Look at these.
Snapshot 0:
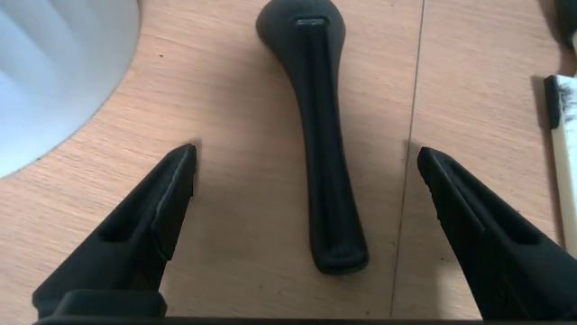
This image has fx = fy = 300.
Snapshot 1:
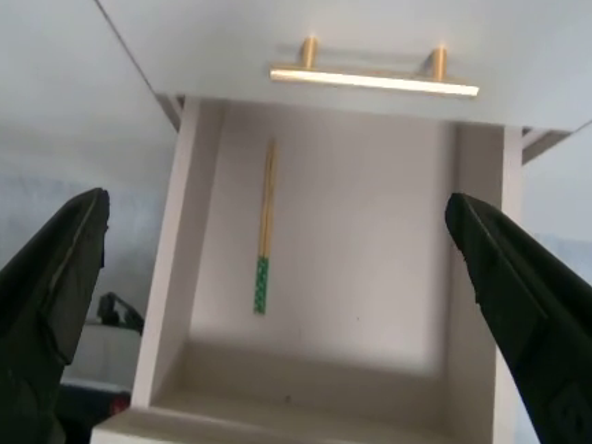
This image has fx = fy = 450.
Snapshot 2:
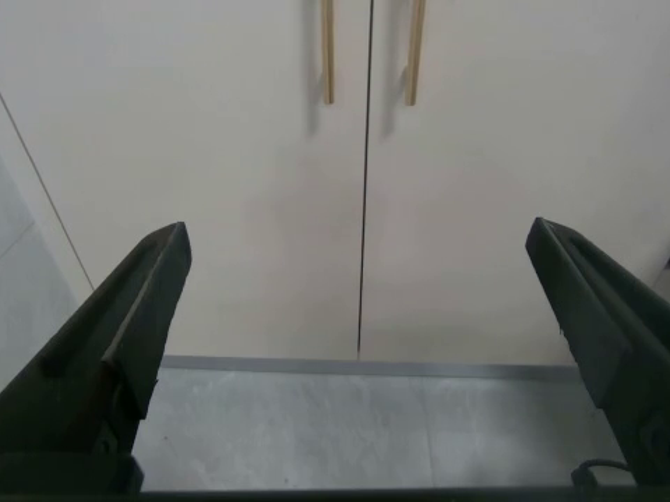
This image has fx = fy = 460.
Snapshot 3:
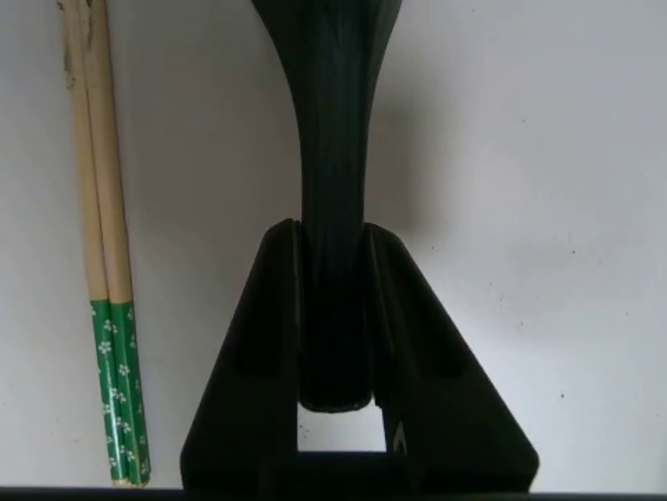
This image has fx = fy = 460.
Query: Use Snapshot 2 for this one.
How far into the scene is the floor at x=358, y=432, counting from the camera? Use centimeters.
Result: approximately 79.2 cm
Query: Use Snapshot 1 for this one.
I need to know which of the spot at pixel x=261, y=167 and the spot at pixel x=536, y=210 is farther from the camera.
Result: the spot at pixel x=536, y=210
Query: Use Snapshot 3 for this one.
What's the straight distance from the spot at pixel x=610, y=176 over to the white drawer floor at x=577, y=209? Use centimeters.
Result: approximately 1.5 cm
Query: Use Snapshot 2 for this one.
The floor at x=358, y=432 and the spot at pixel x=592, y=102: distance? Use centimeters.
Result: approximately 60.7 cm
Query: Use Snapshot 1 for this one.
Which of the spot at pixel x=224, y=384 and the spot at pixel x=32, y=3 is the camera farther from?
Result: the spot at pixel x=224, y=384
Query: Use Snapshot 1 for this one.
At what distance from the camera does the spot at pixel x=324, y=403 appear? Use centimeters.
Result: approximately 55.3 cm
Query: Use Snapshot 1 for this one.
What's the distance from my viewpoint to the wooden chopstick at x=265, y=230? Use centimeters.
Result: approximately 59.6 cm
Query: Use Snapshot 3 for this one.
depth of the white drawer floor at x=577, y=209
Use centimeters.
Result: approximately 16.1 cm
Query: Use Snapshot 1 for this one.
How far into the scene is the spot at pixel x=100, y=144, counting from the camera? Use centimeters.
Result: approximately 60.0 cm
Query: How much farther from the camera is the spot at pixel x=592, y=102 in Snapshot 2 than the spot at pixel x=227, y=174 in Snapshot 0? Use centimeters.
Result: 33.5 cm
